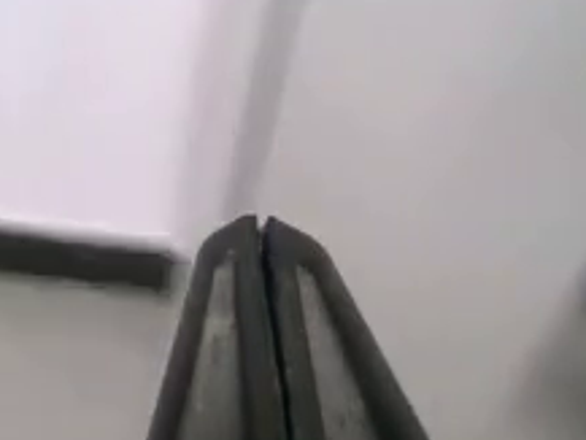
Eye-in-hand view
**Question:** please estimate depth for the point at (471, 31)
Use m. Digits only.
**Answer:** 0.448

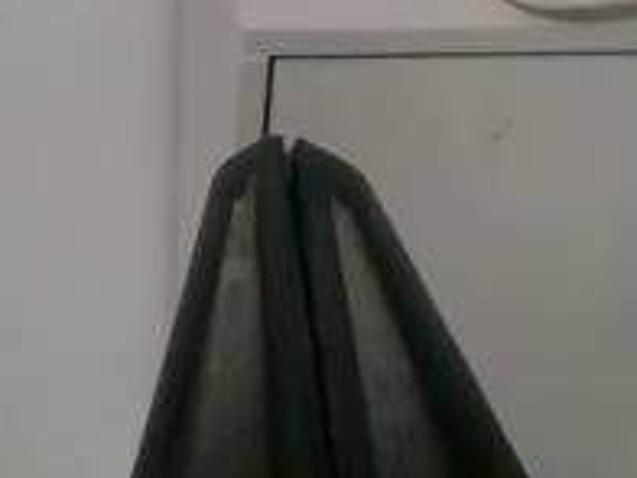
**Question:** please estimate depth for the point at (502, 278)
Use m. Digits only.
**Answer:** 0.407

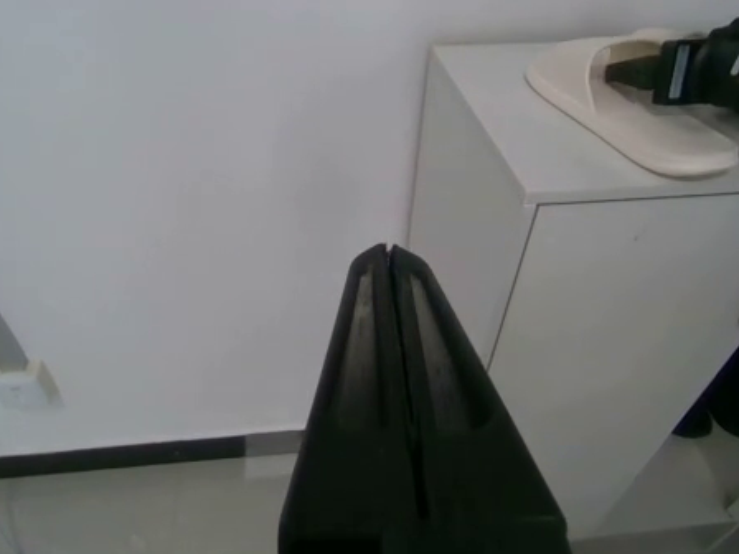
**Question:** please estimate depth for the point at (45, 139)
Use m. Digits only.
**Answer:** 0.516

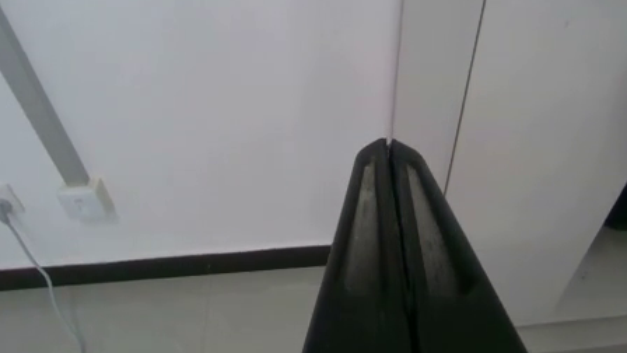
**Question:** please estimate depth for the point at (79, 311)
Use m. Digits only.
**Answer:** 0.942

